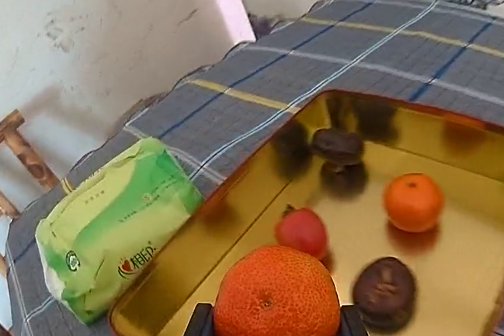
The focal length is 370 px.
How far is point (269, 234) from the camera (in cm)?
26.5
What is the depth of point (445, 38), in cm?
39.6
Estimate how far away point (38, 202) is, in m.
0.403
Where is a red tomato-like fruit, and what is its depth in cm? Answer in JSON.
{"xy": [301, 229], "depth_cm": 22.2}
